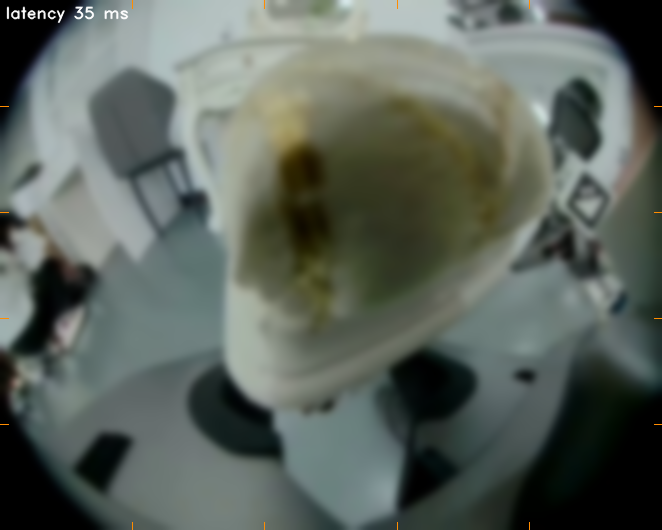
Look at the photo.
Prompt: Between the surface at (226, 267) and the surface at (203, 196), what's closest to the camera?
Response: The surface at (226, 267) sits closer.

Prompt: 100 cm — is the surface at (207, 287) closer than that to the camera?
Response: Yes

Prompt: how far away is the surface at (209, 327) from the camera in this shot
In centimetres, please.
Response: Looks like 37.7 cm.

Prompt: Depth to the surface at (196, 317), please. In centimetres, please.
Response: The camera is 39.0 cm from the surface at (196, 317).

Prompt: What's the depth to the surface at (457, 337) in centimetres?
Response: Roughly 39.1 cm.

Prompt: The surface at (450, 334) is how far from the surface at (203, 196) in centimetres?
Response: I get 156.3 cm.

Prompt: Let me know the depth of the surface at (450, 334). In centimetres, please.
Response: Estimated at 39.8 cm.

